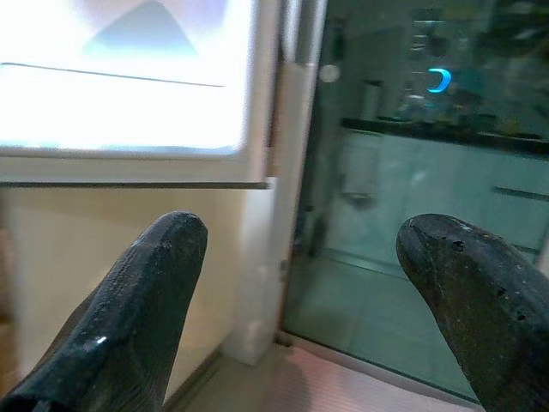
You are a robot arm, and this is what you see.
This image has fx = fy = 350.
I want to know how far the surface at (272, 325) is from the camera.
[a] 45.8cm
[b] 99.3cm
b
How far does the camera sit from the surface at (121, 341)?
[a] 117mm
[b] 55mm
b
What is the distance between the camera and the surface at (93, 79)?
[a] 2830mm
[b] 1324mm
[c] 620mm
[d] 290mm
d
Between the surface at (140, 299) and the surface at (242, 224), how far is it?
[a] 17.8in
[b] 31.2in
b
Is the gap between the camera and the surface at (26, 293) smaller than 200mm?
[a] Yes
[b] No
b
